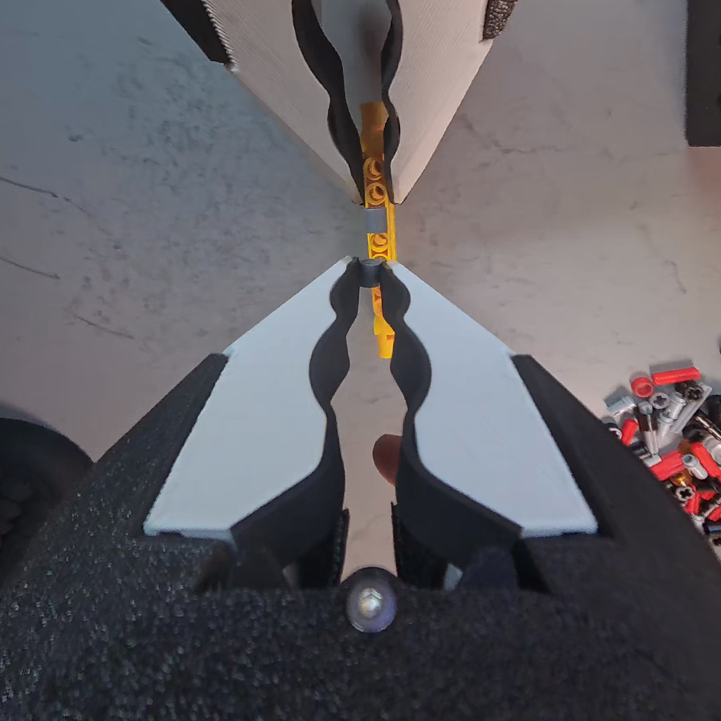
**What distance separates the surface at 214,462 from the camera?**
~7.5 centimetres

**What's the distance from my viewpoint to the surface at 184,519?**
~6.8 centimetres

**Tell me if the surface at 382,252 is nearer to the camera than 6 centimetres.**
No

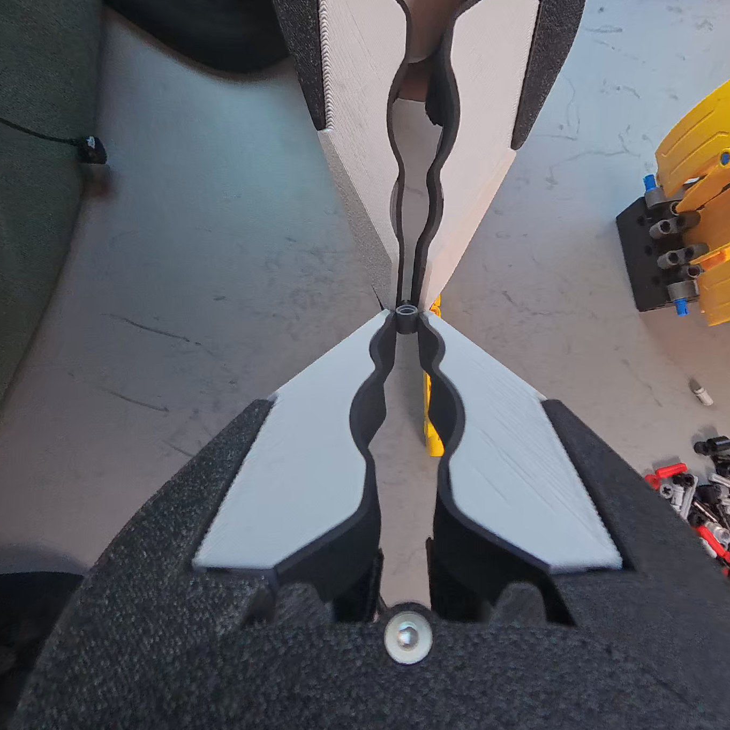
**What distance separates the surface at 263,668 from the camera?**
~5.1 centimetres

**What's the distance from my viewpoint to the surface at 371,581?**
~21.9 centimetres

**Tell me if the surface at 446,499 is nearer to the camera than 3.6 centimetres.**
No

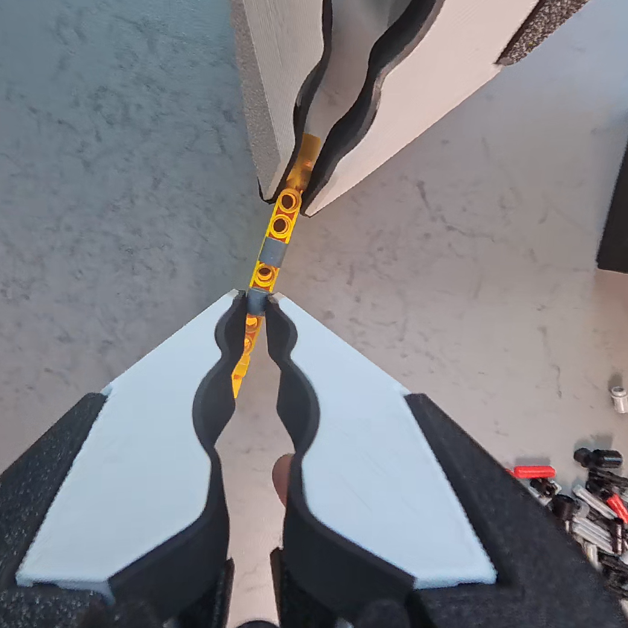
**What distance separates the surface at 479,178 from the camera?**
~18.6 centimetres

**What's the distance from my viewpoint to the surface at 254,256?**
~17.9 centimetres

**Tell me if the surface at 497,25 is nearer to the camera than 20 centimetres.**
Yes

